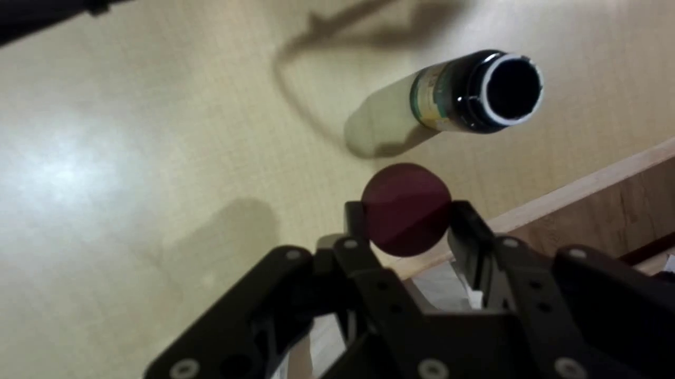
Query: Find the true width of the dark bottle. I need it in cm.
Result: Approx. 4.6 cm.
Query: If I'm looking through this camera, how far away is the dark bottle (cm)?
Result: Approx. 19.8 cm.
